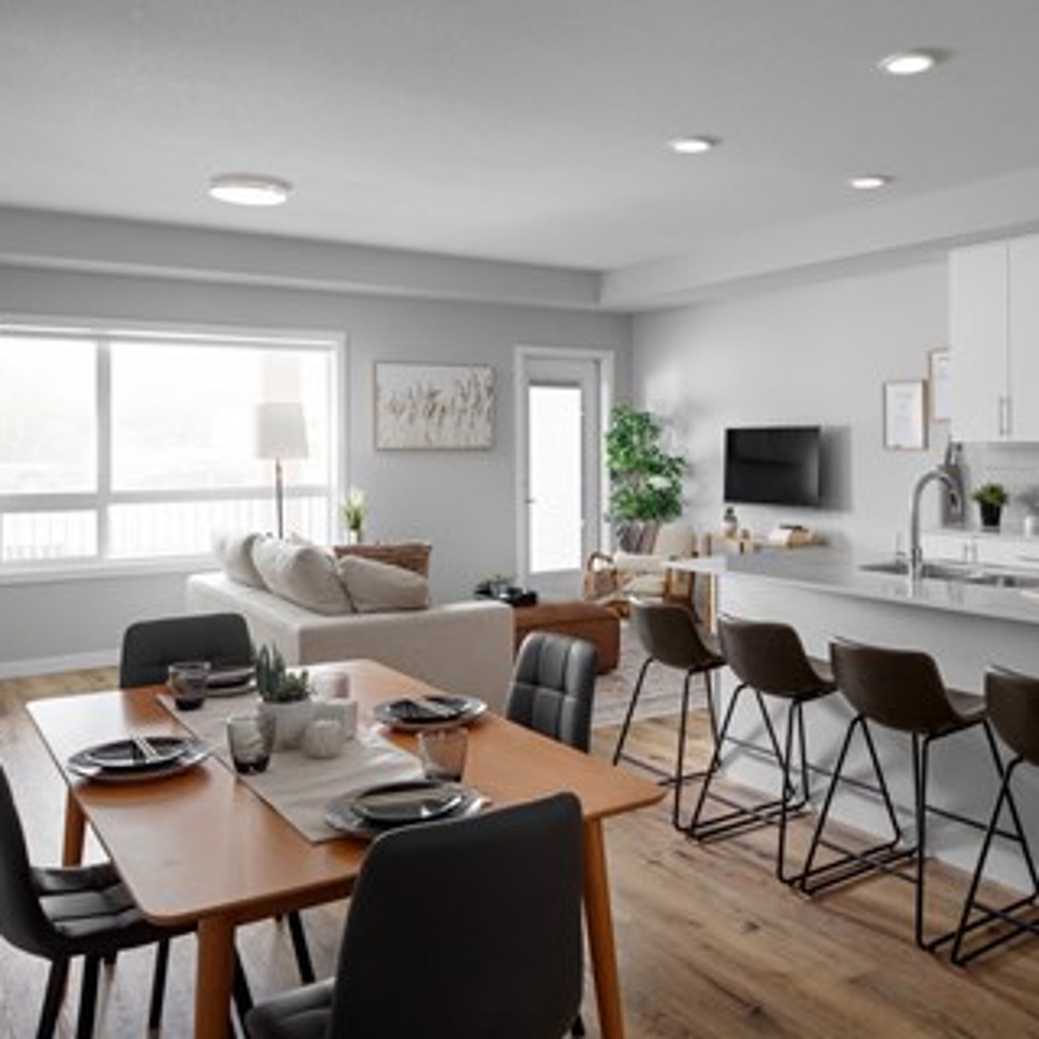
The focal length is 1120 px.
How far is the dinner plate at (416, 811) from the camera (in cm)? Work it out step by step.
Edge pixels: (327, 824), (473, 789)
Actual size ≈ 26.1 cm
Size in the image = √((473 − 327)² + (824 − 789)²) = 150 px
Distance from the camera = focal length × actual size / size in the image = 1120 × 26.1 / 150 = 194.9 cm
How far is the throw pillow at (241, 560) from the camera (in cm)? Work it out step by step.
Edge pixels: (238, 530), (238, 584)
Actual size ≈ 27.1 cm
Size in the image = 584 − 530 = 54 px
Distance from the camera = focal length × actual size / size in the image = 1120 × 27.1 / 54 = 562.1 cm
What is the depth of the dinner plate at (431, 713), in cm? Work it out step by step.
Edge pixels: (375, 717), (487, 707)
Actual size ≈ 26.5 cm
Size in the image = √((487 − 375)² + (717 − 707)²) = 112 px
Distance from the camera = focal length × actual size / size in the image = 1120 × 26.5 / 112 = 265.0 cm
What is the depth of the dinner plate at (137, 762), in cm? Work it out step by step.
Edge pixels: (66, 768), (207, 750)
Actual size ≈ 28.5 cm
Size in the image = √((207 − 66)² + (768 − 750)²) = 142 px
Distance from the camera = focal length × actual size / size in the image = 1120 × 28.5 / 142 = 224.8 cm
